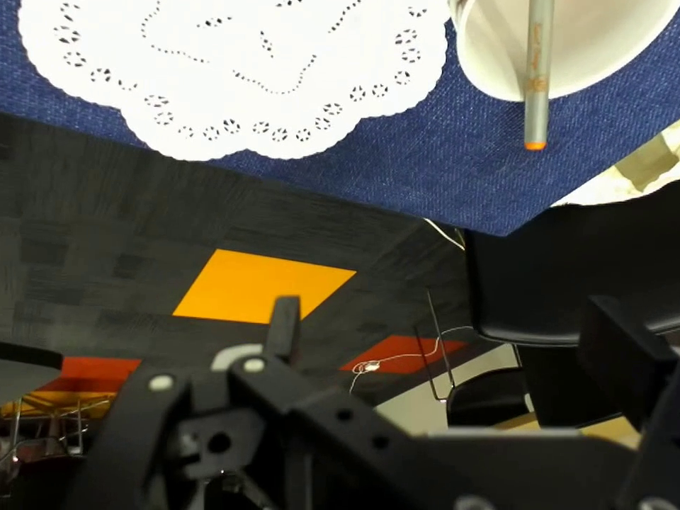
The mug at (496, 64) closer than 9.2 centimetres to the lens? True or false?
false
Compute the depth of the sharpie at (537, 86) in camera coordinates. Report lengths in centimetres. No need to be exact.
roughly 23 centimetres
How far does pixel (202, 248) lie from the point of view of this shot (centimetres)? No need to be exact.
roughly 187 centimetres
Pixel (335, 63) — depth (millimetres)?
roughly 317 millimetres
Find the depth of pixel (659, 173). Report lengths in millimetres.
roughly 651 millimetres
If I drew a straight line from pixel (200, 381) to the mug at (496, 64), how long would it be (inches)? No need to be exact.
roughly 7 inches
